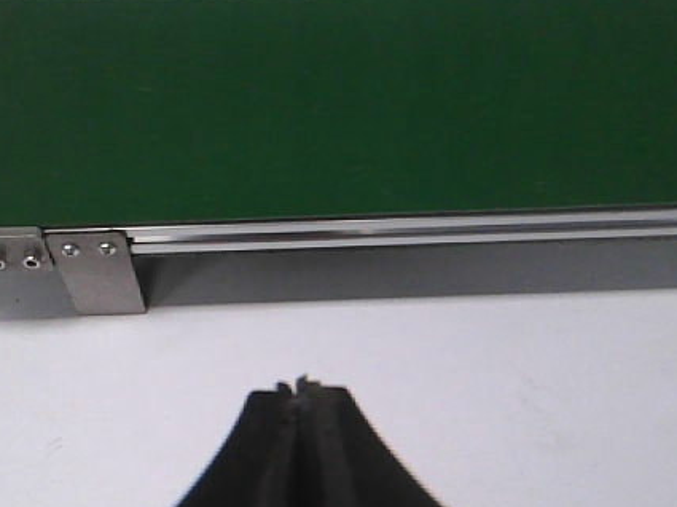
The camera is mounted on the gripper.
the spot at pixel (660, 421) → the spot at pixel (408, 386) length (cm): 11.4
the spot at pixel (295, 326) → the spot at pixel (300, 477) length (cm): 27.8
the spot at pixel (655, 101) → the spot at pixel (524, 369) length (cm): 14.1
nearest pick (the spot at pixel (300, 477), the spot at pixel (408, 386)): spot at pixel (300, 477)
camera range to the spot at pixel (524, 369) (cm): 37.9
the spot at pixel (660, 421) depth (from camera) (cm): 36.8
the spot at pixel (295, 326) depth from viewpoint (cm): 38.5
